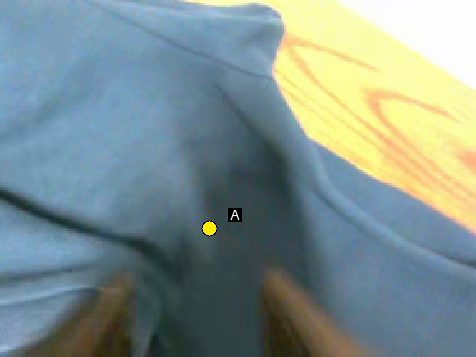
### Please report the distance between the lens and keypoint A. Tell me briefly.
It's roughly 193 mm from the lens.

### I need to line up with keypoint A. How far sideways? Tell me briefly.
Estimate: 7 mm right.

